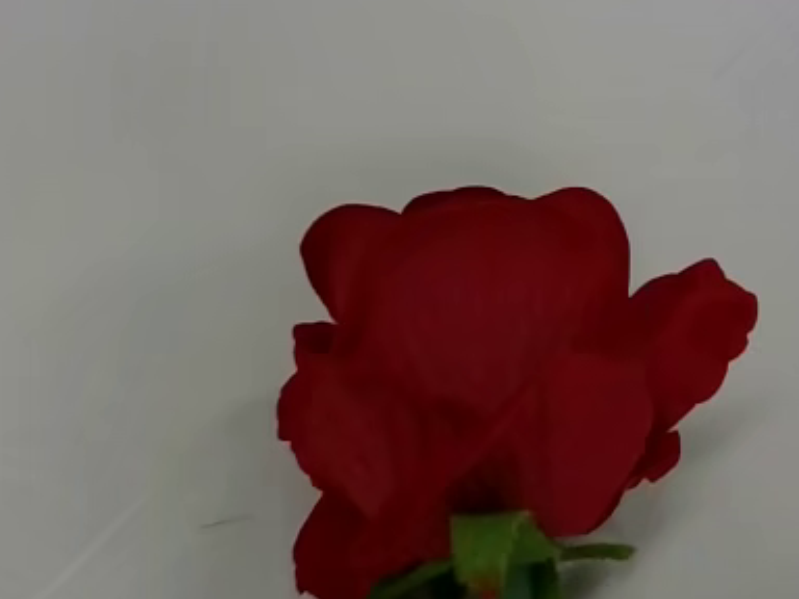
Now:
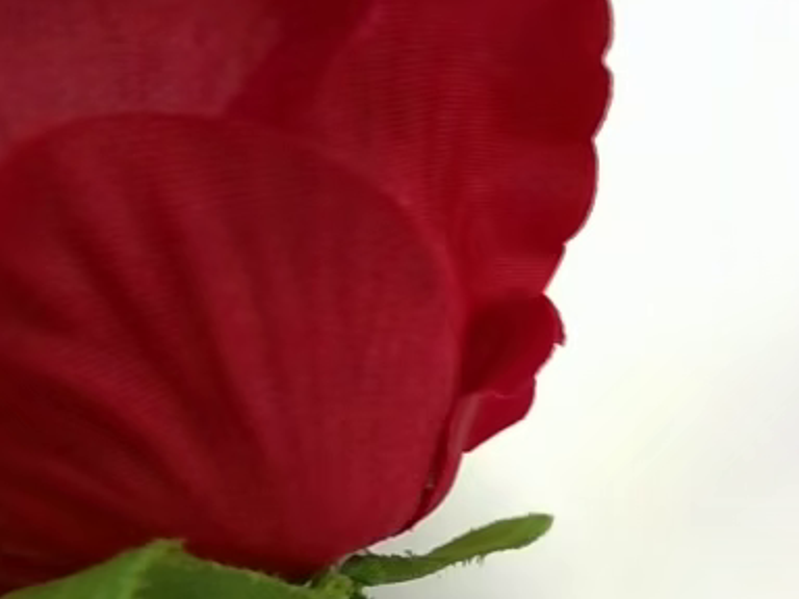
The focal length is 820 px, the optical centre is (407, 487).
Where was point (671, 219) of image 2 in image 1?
out of view
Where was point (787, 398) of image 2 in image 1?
out of view
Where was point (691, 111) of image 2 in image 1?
out of view
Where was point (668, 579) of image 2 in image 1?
out of view
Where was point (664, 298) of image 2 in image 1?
out of view
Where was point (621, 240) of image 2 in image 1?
out of view
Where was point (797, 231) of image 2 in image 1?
out of view
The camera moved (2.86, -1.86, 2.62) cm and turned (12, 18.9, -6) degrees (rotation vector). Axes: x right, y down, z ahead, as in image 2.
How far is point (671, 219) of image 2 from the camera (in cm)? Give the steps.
Match in image 1: out of view, so can't triangulate
Depth ≈ 28.7 cm
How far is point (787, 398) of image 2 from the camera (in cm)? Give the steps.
Match in image 1: out of view, so can't triangulate
Depth ≈ 29.1 cm
